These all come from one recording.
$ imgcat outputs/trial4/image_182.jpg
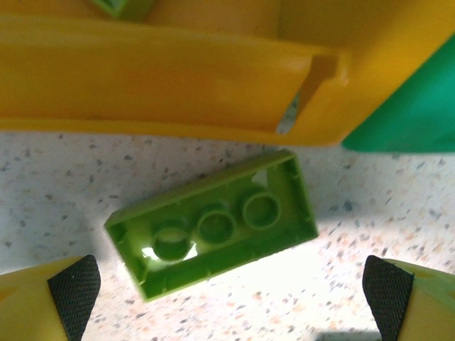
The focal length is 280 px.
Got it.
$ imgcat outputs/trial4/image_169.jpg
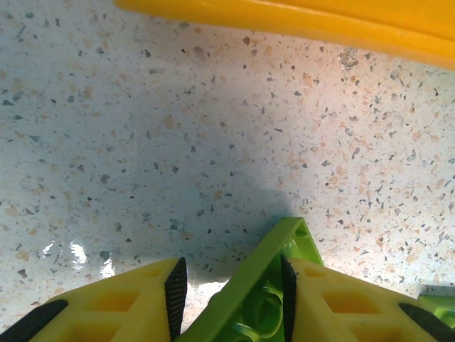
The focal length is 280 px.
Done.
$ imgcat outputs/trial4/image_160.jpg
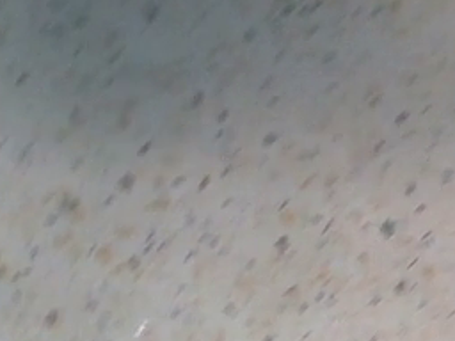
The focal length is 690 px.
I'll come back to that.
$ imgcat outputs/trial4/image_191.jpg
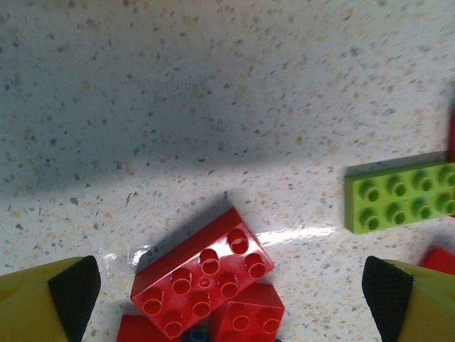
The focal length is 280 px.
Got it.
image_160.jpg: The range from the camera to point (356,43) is 0.171 m.
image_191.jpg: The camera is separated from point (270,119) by 0.139 m.
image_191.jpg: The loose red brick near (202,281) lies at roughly 0.131 m from the camera.
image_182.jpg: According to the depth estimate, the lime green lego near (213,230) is 0.099 m from the camera.
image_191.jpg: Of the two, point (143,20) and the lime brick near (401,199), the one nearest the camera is point (143,20).
